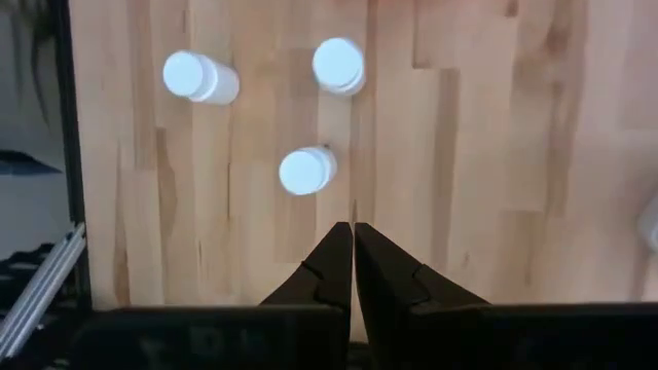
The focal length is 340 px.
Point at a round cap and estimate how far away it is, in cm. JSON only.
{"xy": [336, 57], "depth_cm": 24.8}
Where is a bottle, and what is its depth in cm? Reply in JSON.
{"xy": [199, 80], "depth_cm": 26.8}
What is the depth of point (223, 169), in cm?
34.9
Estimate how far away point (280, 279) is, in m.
0.355
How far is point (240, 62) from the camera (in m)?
0.331
